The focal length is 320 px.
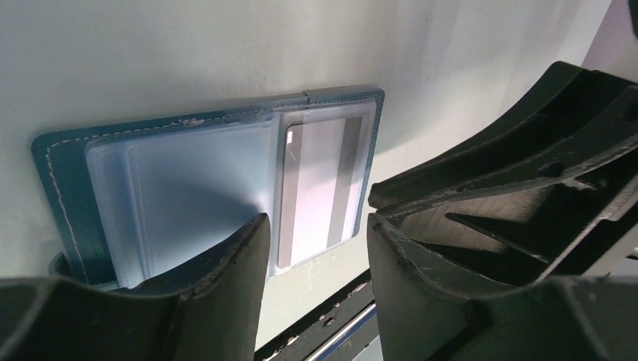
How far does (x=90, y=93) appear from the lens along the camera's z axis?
0.308ft

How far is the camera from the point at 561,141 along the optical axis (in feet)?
0.46

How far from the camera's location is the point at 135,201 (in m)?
0.11

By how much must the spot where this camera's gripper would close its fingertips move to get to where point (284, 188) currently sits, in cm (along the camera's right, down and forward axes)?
(-1.6, -1.4, 0.9)

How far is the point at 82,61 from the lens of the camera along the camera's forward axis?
3.52 inches

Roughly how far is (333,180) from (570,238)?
4.53 inches

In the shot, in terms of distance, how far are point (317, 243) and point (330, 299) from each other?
0.293 feet

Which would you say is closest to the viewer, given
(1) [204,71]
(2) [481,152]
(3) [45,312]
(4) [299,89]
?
(3) [45,312]

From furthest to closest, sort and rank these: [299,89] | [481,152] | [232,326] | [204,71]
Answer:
[481,152], [299,89], [204,71], [232,326]

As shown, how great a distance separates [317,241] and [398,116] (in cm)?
9.8

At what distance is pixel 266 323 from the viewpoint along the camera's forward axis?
214 mm

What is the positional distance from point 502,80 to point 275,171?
28.1 cm

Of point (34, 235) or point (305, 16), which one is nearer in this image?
point (34, 235)

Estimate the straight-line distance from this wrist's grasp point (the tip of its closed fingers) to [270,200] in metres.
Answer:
0.03

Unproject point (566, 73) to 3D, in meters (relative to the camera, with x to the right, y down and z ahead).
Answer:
(0.122, -0.054, 0.159)

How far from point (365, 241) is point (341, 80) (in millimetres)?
142

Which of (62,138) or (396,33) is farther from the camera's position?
(396,33)

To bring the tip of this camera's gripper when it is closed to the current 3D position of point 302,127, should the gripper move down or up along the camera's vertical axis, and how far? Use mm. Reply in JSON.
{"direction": "up", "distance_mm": 43}

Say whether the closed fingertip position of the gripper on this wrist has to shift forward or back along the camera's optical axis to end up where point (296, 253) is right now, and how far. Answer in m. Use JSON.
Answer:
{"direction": "forward", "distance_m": 0.039}

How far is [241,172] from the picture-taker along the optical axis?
0.14m

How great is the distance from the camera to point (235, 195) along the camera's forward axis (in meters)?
0.14

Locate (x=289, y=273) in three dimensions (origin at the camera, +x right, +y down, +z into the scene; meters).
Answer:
(-0.020, 0.058, 0.206)

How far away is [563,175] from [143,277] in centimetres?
17.0

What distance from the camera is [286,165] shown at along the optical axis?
0.502 feet

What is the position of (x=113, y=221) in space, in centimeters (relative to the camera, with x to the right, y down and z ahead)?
(-6.8, 1.3, 10.5)

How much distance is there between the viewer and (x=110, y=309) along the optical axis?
41 mm

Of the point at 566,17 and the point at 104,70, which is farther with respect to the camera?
the point at 566,17
